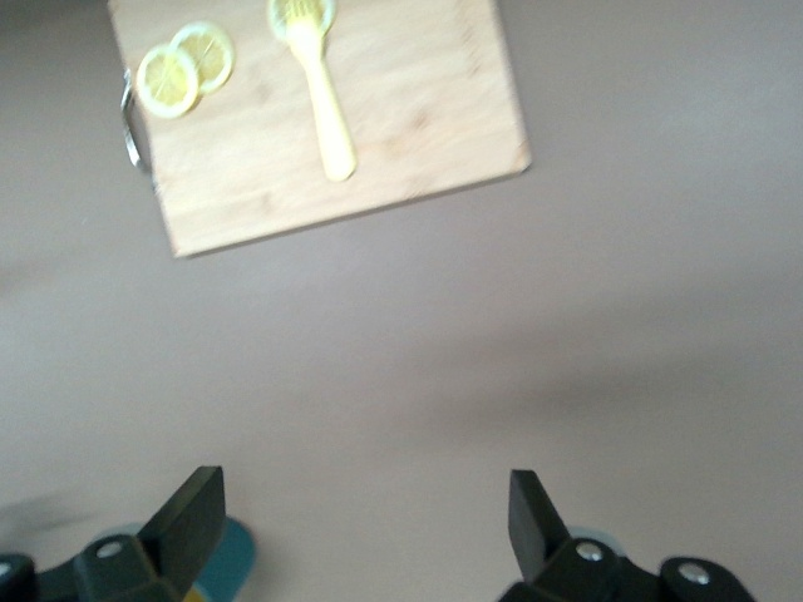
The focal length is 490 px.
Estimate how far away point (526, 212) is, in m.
0.441
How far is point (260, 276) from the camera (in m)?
0.470
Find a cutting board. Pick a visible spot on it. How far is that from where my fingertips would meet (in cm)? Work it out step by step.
Where the fingertips would meet: at (372, 479), depth: about 16.4 cm
Cutting board: at (419, 68), depth: about 43.0 cm
Ahead = object depth - fingertip depth = 43.0 - 16.4 = 26.6 cm
Right of the fingertips: about 2.4 cm
Down from the fingertips: about -26.9 cm
Total distance = sqrt(ahead^2 + right^2 + down^2) = sqrt(26.6^2 + 2.4^2 + (-26.9)^2) = 37.9 cm
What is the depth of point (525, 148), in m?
0.429
